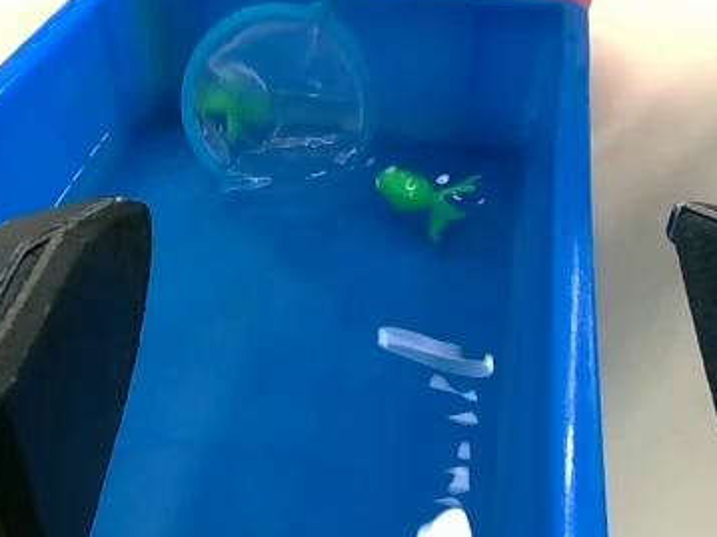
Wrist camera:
Prompt: Where along the depth axis is the spot at pixel [298, 280], counting from the camera, in centimetres? Reply in plain English.
Response: Around 26.4 cm.

Prompt: Camera distance of the spot at pixel [368, 474], in centimetres? Reply in plain English.
Response: About 21.1 cm from the camera.

Prompt: If I'm looking through this camera, how far away is the spot at pixel [558, 158], in centimetres? Reply in plain English.
Response: I'd say 21.5 cm.

